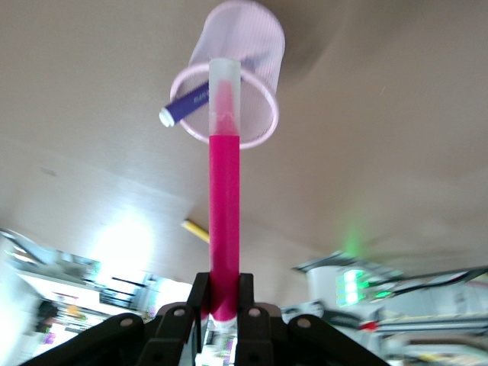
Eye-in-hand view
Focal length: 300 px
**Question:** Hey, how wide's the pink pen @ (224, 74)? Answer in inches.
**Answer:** The pink pen @ (224, 74): about 0.6in.

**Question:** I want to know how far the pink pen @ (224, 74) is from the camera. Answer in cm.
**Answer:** Depth: 13.7cm.

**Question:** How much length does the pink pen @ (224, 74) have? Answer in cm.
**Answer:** Approximately 13.0cm.

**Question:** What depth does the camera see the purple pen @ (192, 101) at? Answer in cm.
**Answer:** 23.4cm from the camera.

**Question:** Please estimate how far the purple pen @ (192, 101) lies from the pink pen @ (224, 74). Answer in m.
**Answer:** That's roughly 0.104m.

